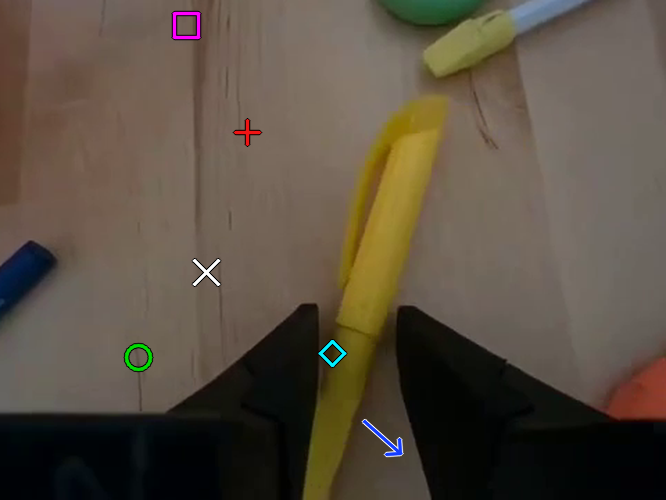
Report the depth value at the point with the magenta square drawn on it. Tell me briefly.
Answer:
Roughly 10.4 centimeters from the viewpoint.
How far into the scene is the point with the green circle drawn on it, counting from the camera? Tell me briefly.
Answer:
Somewhere near 8.8 centimeters.
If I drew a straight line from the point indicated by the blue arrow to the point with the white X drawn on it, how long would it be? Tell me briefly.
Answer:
Just about 5.4 centimeters.
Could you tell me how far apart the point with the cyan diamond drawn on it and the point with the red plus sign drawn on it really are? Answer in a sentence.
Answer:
It comes to 5.1 centimeters.
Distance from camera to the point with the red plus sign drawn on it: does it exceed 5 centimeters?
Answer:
yes
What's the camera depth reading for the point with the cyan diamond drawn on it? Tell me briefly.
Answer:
Looks like 9.1 centimeters.
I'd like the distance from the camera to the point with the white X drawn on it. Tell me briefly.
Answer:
Maybe 9.1 centimeters.
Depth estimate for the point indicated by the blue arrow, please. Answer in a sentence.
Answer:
I'd estimate 9.1 centimeters.
